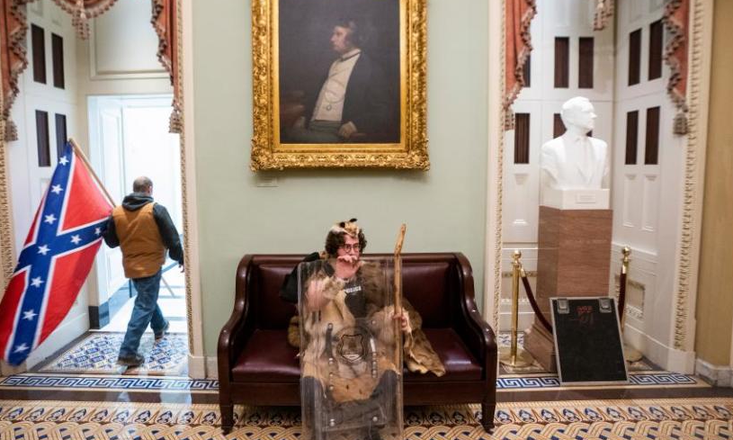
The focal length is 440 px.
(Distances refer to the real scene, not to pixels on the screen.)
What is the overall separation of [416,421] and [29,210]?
3.55 metres

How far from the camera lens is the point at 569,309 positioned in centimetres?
352

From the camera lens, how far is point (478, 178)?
11.5 feet

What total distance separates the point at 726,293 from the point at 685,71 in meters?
1.71

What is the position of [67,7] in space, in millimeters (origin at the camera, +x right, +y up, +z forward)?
(-2261, 1606, 3142)

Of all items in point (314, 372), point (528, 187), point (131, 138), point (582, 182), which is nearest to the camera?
point (314, 372)

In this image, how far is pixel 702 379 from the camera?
3593mm

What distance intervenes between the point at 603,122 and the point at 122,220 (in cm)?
451

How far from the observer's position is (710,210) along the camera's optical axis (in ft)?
11.5

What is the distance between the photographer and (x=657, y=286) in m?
3.87

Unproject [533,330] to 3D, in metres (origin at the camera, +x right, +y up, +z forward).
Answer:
(1.45, -0.96, 3.94)

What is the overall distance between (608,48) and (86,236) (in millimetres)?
4968

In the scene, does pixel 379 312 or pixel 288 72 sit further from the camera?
pixel 288 72

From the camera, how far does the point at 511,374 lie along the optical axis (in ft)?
11.8

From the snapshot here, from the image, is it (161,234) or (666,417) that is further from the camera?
(161,234)

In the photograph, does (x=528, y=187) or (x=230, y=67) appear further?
(x=528, y=187)

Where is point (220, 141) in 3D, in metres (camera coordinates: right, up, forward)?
(-1.15, 0.61, 3.36)

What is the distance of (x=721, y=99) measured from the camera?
3376mm

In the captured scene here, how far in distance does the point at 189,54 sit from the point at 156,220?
138 centimetres

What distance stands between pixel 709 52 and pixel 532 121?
4.51ft

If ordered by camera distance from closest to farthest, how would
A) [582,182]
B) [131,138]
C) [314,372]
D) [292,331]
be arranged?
1. [314,372]
2. [292,331]
3. [582,182]
4. [131,138]

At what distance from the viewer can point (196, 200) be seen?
3378 millimetres

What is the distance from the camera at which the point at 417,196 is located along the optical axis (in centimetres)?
349
